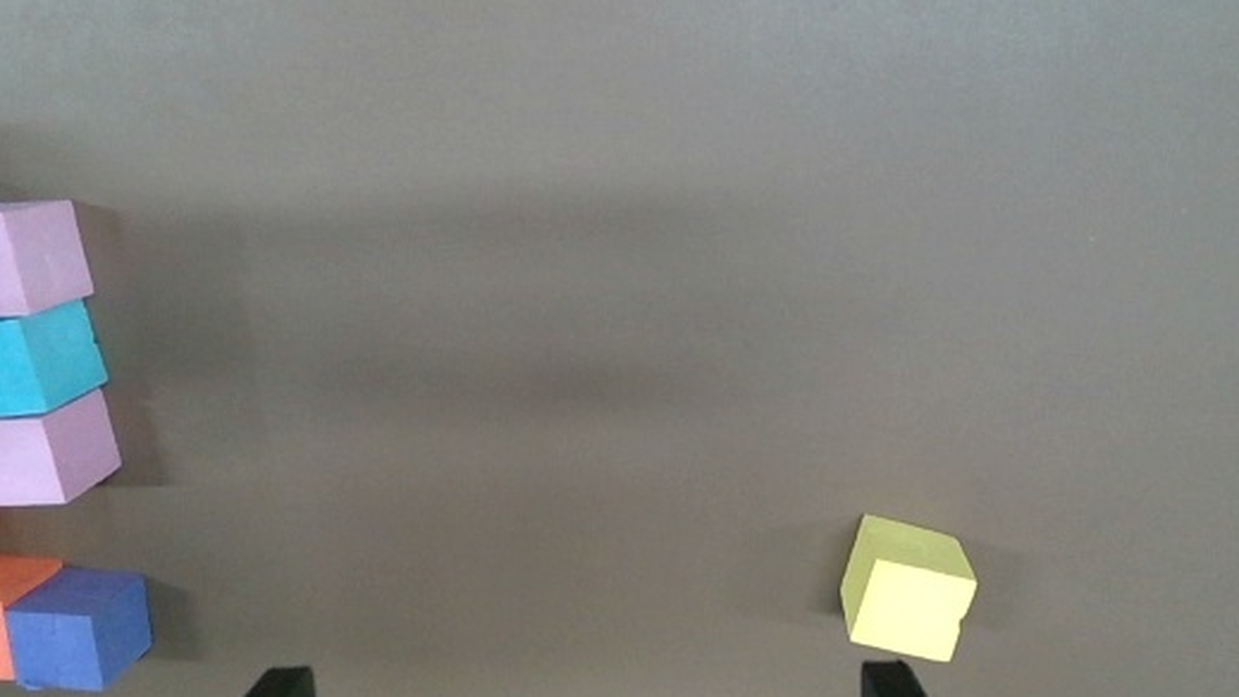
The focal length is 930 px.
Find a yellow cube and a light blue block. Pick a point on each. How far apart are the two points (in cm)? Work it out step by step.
Yellow cube: at (910, 578), depth ≈ 54.8 cm
Light blue block: at (29, 364), depth ≈ 56.3 cm
Offset in the image plane ≈ 55.1 cm
Depth offset = 56.3 - 54.8 = 1.5 cm
Total distance = √(offset in the image plane² + depth offset²) = √(55.1² + 1.5²) = 55.1 cm
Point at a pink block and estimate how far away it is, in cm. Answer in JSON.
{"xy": [3, 261], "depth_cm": 54.5}
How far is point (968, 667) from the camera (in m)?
0.63
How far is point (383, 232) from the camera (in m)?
0.58
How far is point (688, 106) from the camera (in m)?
0.54
